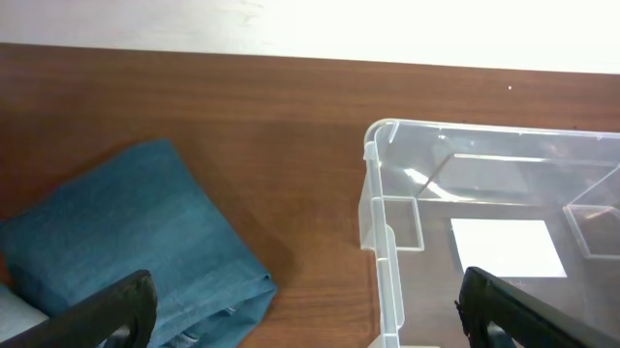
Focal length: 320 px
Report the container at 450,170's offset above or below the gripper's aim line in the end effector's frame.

81 mm down

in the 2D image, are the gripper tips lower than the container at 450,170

yes

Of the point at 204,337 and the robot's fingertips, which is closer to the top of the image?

the robot's fingertips

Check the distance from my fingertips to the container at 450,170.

310 mm

